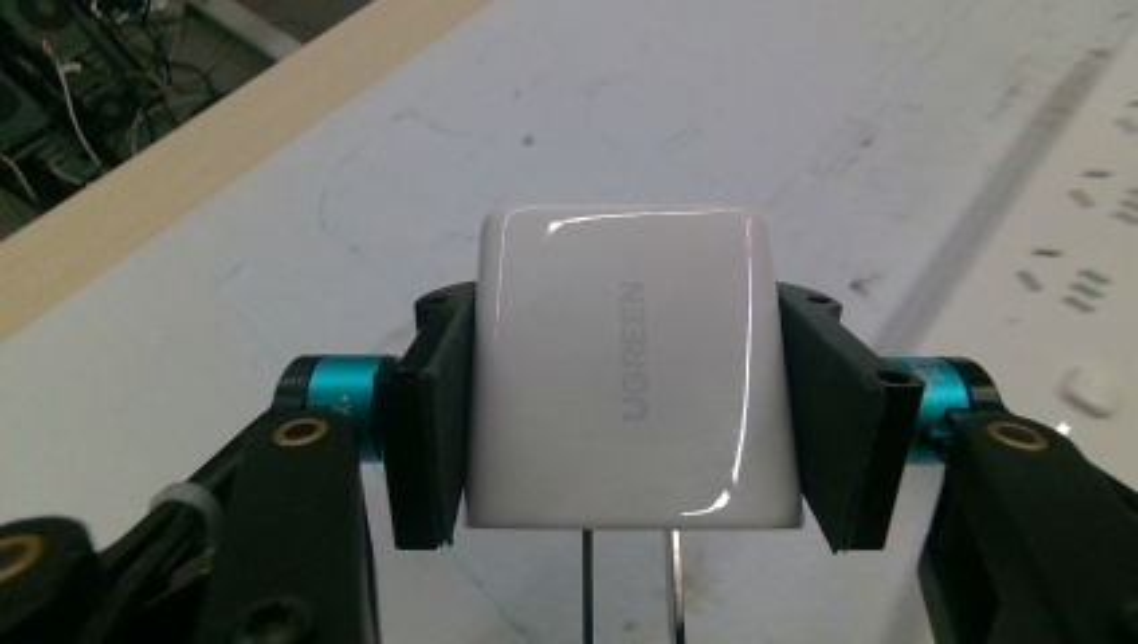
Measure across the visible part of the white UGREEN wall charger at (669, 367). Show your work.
Actual size ≈ 4.8 cm
Edge pixels: (476, 367), (782, 367)
Apparent size = 782 - 476 = 306 px
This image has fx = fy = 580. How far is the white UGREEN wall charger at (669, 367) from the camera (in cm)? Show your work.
Distance = focal length * actual size / apparent size = 580 * 4.8 / 306 = 9.1 cm
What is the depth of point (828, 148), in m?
0.25
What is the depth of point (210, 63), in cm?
133.9
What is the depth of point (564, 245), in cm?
10.0
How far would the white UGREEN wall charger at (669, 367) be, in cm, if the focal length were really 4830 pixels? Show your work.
Distance = focal length * actual size / apparent size = 4830 * 4.8 / 306 = 75.8 cm
